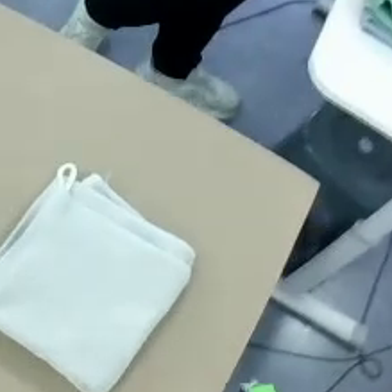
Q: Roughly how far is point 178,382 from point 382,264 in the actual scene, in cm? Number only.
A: 128.5
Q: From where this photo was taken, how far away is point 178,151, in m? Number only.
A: 0.759
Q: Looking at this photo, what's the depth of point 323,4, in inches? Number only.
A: 83.4
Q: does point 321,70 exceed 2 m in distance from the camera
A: no
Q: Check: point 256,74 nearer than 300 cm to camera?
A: yes
